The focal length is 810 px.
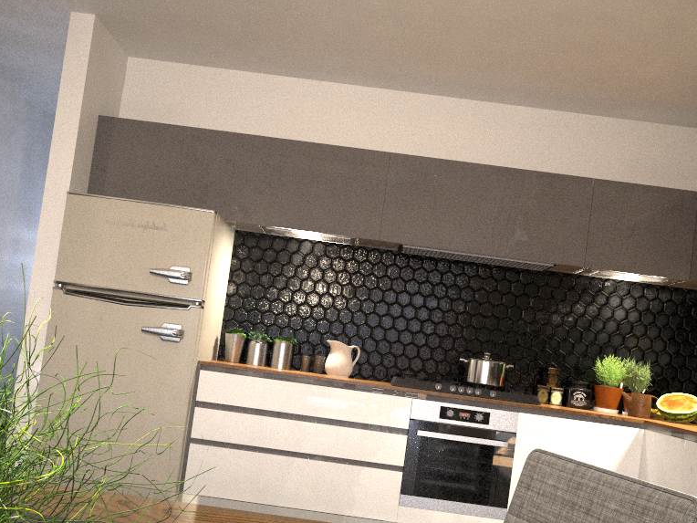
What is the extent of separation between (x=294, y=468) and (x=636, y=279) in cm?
235

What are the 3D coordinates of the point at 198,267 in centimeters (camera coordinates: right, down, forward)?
(-81, 4, 439)

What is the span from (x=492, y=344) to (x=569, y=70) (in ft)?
5.45

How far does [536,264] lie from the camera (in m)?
4.76

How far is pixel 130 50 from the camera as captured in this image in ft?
16.9

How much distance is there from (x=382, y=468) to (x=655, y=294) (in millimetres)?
2067

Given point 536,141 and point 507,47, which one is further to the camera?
point 536,141

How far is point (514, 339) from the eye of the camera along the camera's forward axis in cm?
501

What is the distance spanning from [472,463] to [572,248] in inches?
54.5

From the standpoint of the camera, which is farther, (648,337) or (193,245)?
(648,337)

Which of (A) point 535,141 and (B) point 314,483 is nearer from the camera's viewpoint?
(B) point 314,483

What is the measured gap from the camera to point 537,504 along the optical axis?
1197mm

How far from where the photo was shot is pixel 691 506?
887 mm

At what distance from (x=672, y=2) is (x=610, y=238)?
1508 millimetres

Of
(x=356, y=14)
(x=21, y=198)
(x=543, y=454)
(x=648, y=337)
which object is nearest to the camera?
(x=543, y=454)

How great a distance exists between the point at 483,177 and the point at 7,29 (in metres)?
3.04

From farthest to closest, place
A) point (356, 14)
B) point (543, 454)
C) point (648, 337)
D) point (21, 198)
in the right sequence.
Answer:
point (21, 198) > point (648, 337) > point (356, 14) > point (543, 454)

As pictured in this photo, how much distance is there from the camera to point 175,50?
5.03 m

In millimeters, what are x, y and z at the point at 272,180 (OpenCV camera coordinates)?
(-448, -475, 4796)

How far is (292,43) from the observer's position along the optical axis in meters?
4.66

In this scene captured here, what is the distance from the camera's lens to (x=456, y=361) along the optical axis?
499 cm

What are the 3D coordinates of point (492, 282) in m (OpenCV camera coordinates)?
(0.90, 0.13, 5.05)

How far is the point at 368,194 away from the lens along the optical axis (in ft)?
15.7
